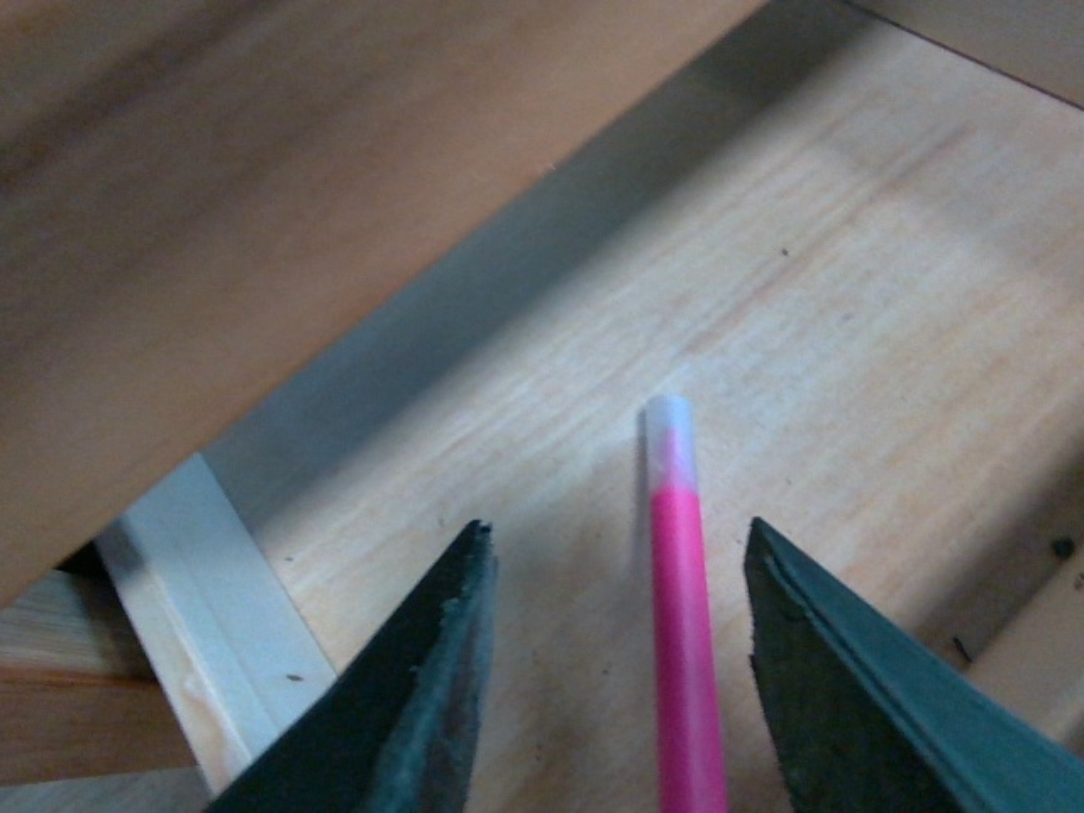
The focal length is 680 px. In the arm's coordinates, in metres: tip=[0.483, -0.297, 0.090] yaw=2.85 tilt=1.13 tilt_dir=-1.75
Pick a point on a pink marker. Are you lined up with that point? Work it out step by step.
Pink marker: at (690, 737)
Where the gripper would land if it went straight down: (641, 665)
Offset right in the picture ≈ 0.009 m
Offset up in the picture ≈ -0.016 m
Picture right, in the arm's axes = (cos(yaw), sin(yaw)) = (cos(2.85), sin(2.85)) = (-0.958, 0.287)
Picture up, in the arm's axes = (-sin(yaw), cos(yaw)) = (-0.287, -0.958)
Move = offset right × picture right + offset up × picture up = 0.009 × (-0.958, 0.287) + (-0.016) × (-0.287, -0.958) = (-0.004, 0.018) m
New position = tip + move = (0.483, -0.297) + (-0.004, 0.018) = (0.479, -0.279) m
Length of the move = √((-0.004)² + 0.018²) = 0.018 m
Lined up (within 0.02 m)? 0.018 < 0.02, so yes
